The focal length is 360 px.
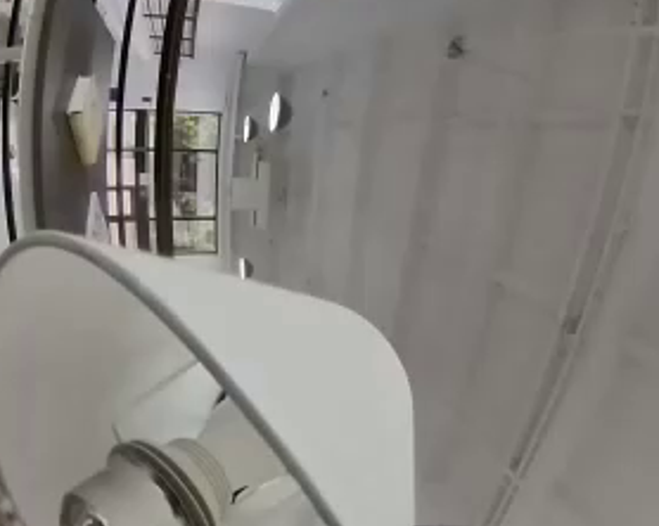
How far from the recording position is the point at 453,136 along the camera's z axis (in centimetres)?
313.7

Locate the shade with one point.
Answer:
(306,373)

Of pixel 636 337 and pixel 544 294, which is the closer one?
pixel 636 337

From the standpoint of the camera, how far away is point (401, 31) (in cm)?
370.1

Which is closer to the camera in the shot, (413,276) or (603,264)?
(603,264)

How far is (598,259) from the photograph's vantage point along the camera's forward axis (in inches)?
77.09

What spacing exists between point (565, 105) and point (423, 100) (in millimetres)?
1518

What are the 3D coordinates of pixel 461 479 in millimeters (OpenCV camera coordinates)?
(1287, 2133, 2942)

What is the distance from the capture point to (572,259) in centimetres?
213.5

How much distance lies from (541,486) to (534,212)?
86.70 inches

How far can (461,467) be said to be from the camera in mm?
2965

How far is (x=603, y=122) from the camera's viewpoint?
194.6 centimetres

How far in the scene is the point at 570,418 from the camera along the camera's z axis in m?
2.032

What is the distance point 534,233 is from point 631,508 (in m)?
2.120

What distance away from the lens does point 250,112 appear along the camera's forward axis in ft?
21.824

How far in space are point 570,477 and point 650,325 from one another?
1.310 m

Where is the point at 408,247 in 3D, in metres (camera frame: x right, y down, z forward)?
(0.806, -0.174, 3.667)
